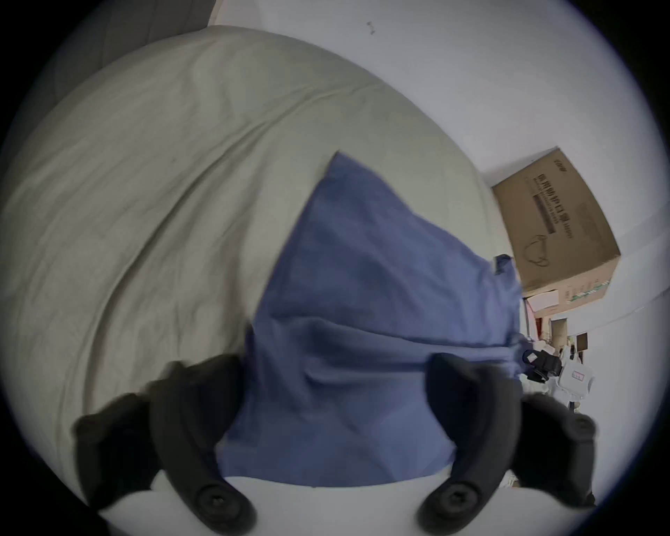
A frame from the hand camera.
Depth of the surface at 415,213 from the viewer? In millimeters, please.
221 millimeters.
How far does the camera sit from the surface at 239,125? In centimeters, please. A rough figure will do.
13 centimeters.
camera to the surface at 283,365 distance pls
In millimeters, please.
109 millimeters.
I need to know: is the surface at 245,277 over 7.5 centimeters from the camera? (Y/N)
Y.
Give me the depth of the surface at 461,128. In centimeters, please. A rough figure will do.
59 centimeters.
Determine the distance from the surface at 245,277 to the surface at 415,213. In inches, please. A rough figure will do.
8 inches.
